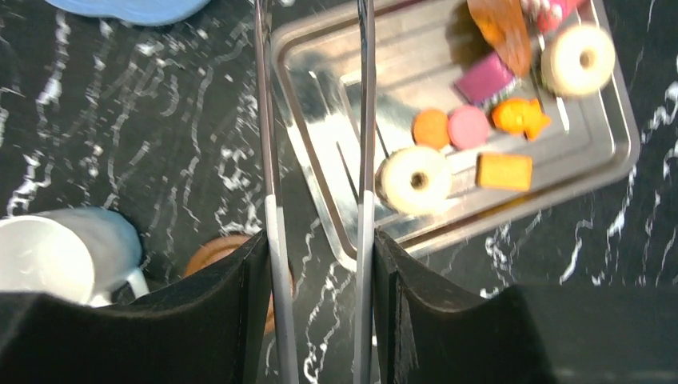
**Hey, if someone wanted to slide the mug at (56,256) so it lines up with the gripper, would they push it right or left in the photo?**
right

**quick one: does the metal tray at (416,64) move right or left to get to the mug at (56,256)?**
left

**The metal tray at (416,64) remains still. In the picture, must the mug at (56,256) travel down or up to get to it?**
up

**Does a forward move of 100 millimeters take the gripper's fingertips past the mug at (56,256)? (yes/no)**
yes

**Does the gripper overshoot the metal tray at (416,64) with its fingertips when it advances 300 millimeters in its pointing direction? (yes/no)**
yes

